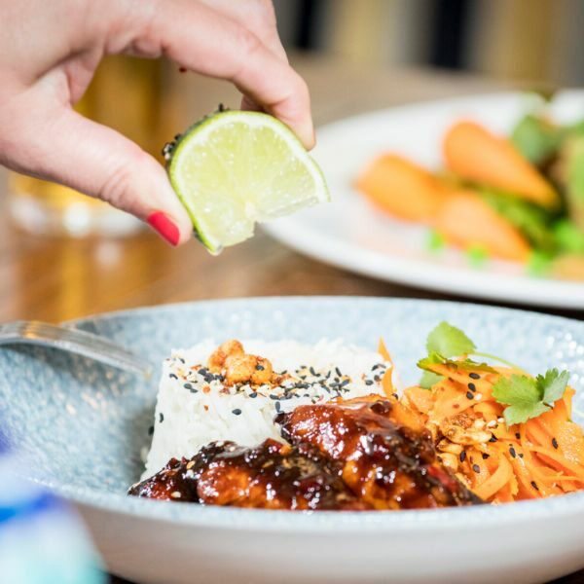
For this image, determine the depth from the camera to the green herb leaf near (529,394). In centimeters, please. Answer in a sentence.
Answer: The distance from the camera to the green herb leaf near (529,394) is 53 cm.
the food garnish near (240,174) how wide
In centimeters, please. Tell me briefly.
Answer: Measured across, the food garnish near (240,174) comes to 4 cm.
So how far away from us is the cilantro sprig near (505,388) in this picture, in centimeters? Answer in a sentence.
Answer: The distance between the lens and the cilantro sprig near (505,388) is 53 cm.
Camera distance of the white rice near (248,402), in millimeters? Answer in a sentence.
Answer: Looking through the camera, the white rice near (248,402) is about 543 mm away.
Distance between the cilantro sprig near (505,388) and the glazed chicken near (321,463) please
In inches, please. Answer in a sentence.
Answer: A string stretched from the cilantro sprig near (505,388) to the glazed chicken near (321,463) would measure 3 in.
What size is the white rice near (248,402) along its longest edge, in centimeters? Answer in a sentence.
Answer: The object referred to as the white rice near (248,402) is roughly 8 cm long.
